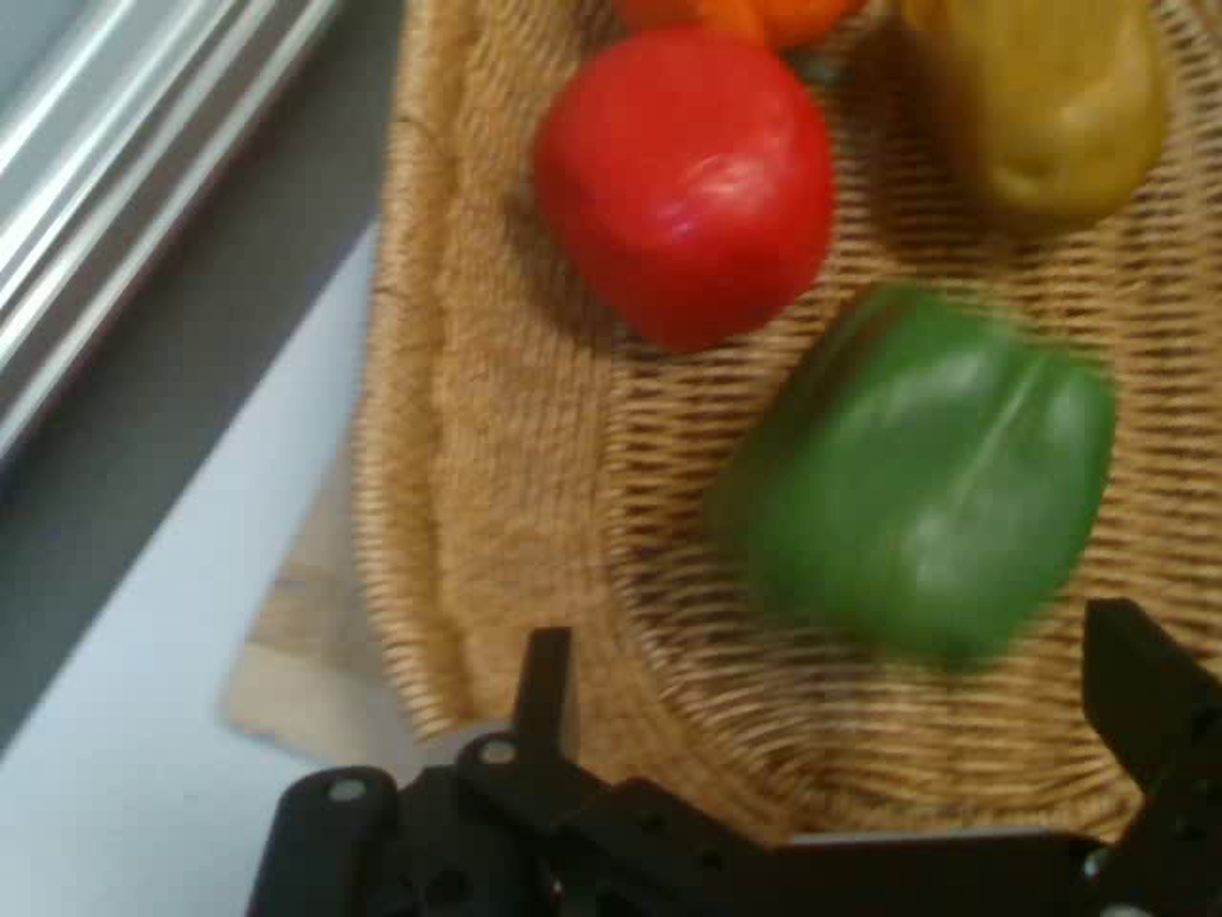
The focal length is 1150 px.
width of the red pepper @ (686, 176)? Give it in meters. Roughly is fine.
0.07 meters
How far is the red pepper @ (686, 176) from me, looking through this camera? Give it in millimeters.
263 millimeters
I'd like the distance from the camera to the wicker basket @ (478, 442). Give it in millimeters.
287 millimeters
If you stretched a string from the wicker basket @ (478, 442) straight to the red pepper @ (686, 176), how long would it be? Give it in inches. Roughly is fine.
3 inches
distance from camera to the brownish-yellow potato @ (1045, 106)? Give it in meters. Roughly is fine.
0.28 meters
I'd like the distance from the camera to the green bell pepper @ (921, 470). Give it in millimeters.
233 millimeters
